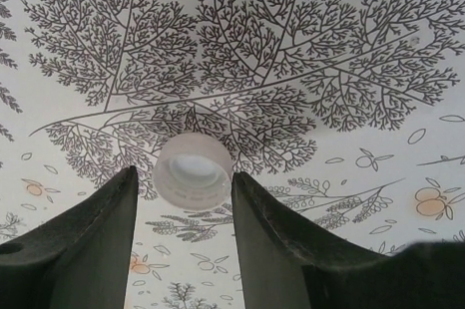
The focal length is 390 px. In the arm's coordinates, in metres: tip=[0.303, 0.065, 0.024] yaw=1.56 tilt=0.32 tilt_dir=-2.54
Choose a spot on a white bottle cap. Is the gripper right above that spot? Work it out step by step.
White bottle cap: pixel (194, 170)
Where the gripper would land: (185, 167)
Gap right in the picture ≈ 0.003 m
Gap up in the picture ≈ -0.002 m
Picture right, in the arm's axes = (cos(yaw), sin(yaw)) = (cos(1.56), sin(1.56)) = (0.011, 1.000)
Picture up, in the arm's axes = (-sin(yaw), cos(yaw)) = (-1.000, 0.011)
Move = gap right × picture right + gap up × picture up = 0.003 × (0.011, 1.000) + (-0.002) × (-1.000, 0.011) = (0.002, 0.003) m
Target = tip + move = (0.303, 0.065) + (0.002, 0.003) = (0.305, 0.068) m
Distance to move = √(0.002² + 0.003²) = 0.004 m
Lined up (within 0.02 m)? 0.004 < 0.02, so yes
